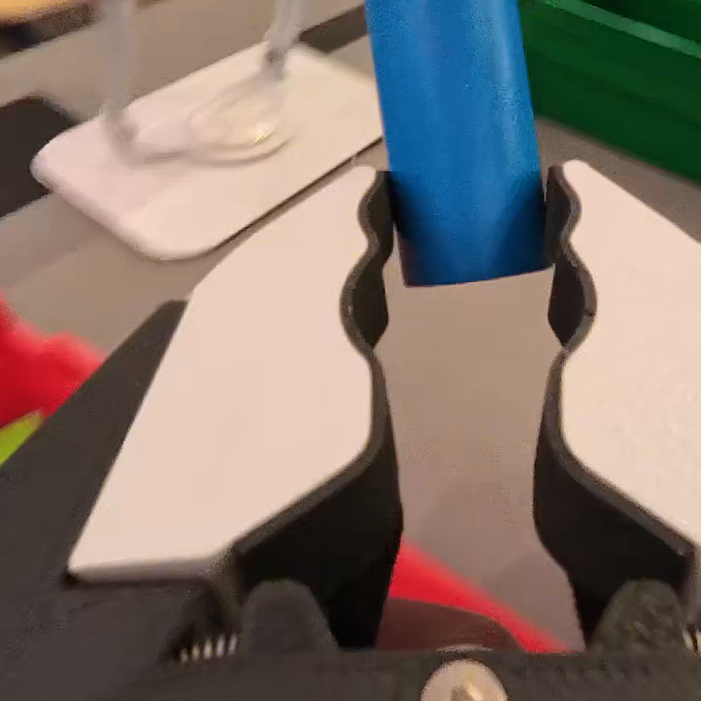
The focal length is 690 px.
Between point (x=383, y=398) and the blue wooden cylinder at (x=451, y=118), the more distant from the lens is the blue wooden cylinder at (x=451, y=118).
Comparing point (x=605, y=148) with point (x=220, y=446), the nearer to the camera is point (x=220, y=446).
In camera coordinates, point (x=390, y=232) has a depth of 123 mm.
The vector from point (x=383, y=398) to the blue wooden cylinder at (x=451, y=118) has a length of 61 mm.
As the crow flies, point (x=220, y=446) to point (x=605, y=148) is 480 mm.
